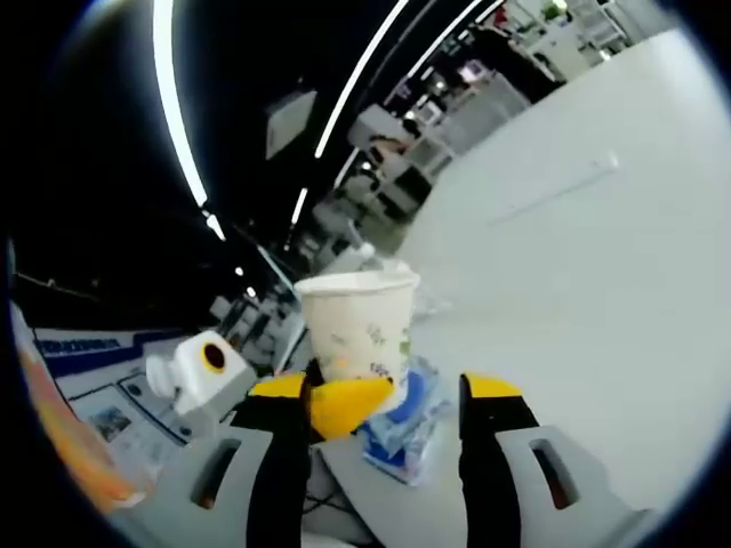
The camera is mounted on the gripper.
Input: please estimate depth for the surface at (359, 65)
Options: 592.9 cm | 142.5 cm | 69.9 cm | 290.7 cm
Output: 290.7 cm
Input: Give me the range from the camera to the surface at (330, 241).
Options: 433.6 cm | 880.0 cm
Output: 433.6 cm
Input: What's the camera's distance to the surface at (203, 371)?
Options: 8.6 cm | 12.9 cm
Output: 12.9 cm
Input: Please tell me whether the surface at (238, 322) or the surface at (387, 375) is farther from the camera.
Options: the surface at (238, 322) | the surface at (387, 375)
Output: the surface at (238, 322)
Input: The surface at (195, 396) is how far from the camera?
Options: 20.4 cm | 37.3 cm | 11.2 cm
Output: 11.2 cm
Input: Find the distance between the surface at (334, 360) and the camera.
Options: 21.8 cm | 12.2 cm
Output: 12.2 cm
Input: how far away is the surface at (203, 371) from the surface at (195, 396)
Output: 2.2 cm
